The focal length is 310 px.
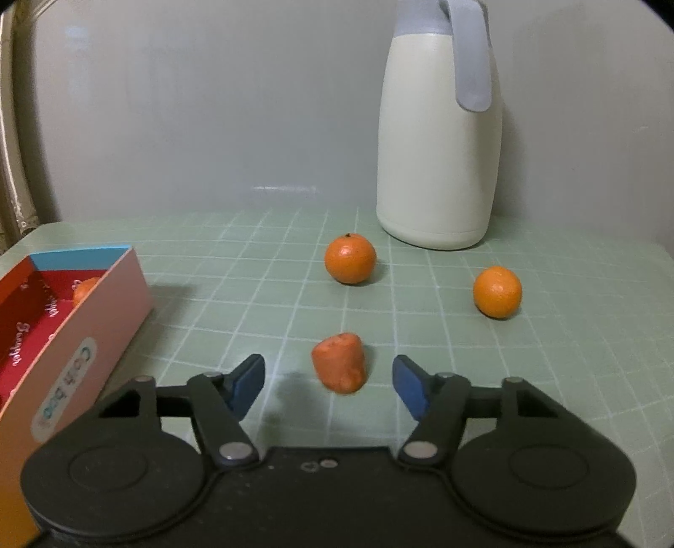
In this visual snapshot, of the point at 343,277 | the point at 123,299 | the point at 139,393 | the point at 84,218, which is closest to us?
the point at 139,393

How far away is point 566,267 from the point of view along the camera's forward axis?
272 mm

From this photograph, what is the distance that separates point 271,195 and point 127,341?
0.300 meters

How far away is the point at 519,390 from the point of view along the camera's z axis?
7.7 centimetres

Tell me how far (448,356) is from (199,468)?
6.80 inches

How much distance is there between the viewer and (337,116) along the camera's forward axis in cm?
36.0

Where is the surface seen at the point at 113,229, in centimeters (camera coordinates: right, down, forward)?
(-32.5, -8.6, 38.4)

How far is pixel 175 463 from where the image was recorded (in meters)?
0.049

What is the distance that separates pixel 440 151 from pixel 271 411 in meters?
0.239

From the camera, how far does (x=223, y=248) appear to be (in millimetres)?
317

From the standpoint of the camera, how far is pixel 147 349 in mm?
197

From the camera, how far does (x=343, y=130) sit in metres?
0.370

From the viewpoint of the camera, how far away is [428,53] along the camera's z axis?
0.199 metres

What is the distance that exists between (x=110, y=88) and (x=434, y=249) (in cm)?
56.8

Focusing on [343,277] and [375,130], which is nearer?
[343,277]

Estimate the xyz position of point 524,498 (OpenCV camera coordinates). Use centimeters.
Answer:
(3.4, 3.7, 3.7)

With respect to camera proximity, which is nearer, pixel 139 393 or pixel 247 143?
pixel 139 393

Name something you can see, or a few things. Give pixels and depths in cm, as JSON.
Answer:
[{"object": "cream jug", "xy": [438, 139], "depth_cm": 23.6}, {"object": "green gridded tabletop", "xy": [252, 270], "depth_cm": 27.9}]
